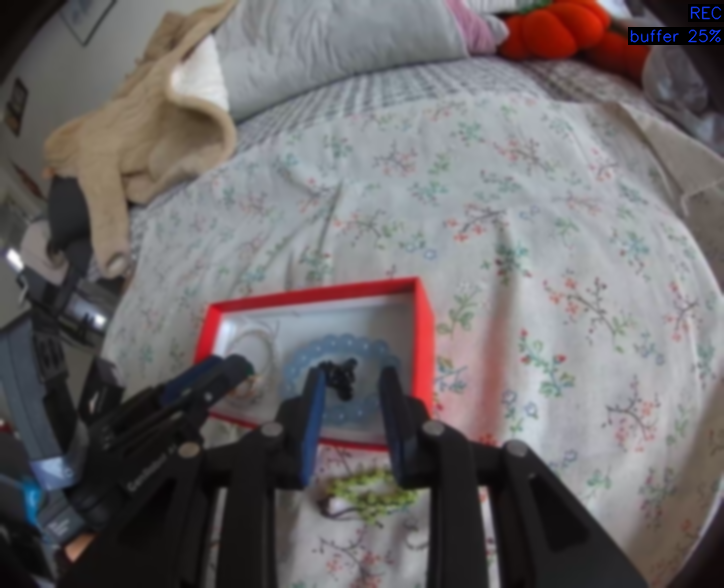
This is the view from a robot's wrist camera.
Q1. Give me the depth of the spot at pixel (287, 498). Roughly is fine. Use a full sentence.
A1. Seen from the camera, the spot at pixel (287, 498) lies at a depth of 0.18 meters.

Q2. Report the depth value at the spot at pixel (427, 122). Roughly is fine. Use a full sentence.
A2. Along the camera's viewing axis, the spot at pixel (427, 122) is 0.29 meters out.

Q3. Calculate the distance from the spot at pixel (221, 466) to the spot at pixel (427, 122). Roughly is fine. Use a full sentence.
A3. The distance from the spot at pixel (221, 466) to the spot at pixel (427, 122) is 0.38 meters.

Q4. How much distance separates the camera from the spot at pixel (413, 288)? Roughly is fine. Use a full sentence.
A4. Relative to the camera, the spot at pixel (413, 288) sits at a depth of 0.16 meters.

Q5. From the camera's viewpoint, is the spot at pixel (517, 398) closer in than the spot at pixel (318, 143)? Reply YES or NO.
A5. YES

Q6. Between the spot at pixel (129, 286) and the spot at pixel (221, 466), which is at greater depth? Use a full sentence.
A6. Between the spot at pixel (221, 466) and the spot at pixel (129, 286), the one that lies farther from the camera is the spot at pixel (129, 286).

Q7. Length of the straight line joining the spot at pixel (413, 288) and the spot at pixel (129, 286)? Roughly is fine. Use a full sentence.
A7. The straight-line distance between the spot at pixel (413, 288) and the spot at pixel (129, 286) is 0.70 meters.

